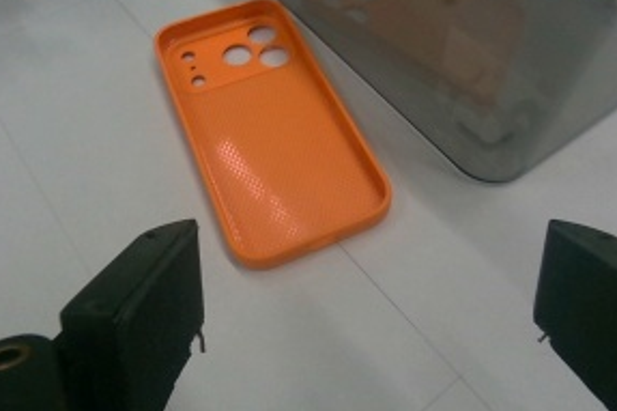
- Test: the case width greater than 0.04 m? Return JSON.
- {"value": true}
- Which has the larger depth value, the box or the case? Return JSON.
- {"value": "case"}
